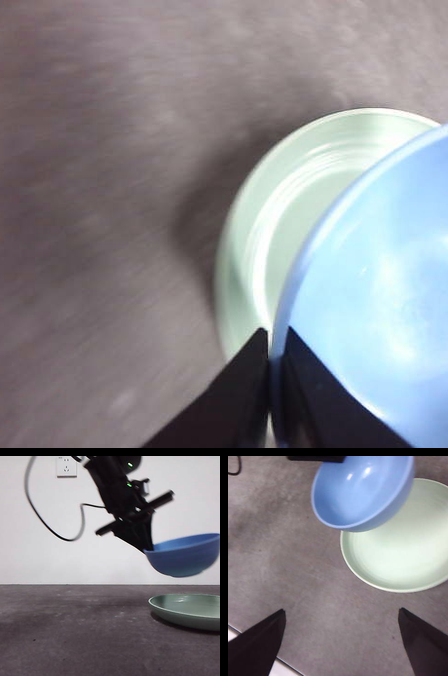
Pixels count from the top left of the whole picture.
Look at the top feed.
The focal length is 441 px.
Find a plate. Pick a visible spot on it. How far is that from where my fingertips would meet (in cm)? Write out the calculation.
Where the fingertips would meet: at (279, 340), depth: about 12.3 cm
Plate: at (269, 228), depth: about 24.6 cm
Ahead = object depth - fingertip depth = 24.6 - 12.3 = 12.3 cm
Right of the fingertips: about -0.5 cm
Down from the fingertips: about -3.3 cm
Distance = sqrt(ahead^2 + right^2 + down^2) = sqrt(12.3^2 + (-0.5)^2 + (-3.3)^2) = 12.7 cm
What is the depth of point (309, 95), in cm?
27.7
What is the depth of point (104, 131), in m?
0.238
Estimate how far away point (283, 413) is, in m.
0.107
